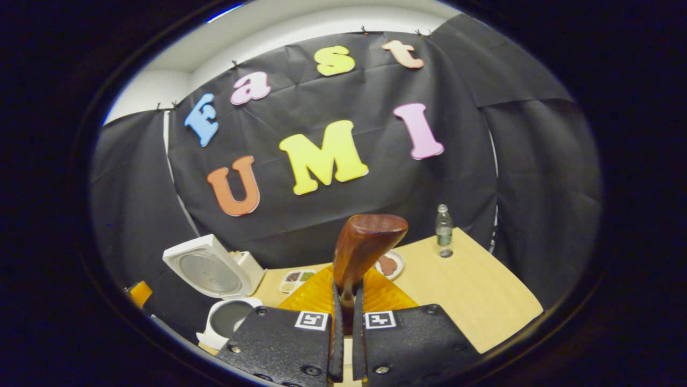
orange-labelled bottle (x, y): not found
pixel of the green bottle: (443, 231)
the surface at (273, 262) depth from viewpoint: 816 mm
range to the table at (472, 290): 327 mm
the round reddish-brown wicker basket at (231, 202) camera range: not in frame
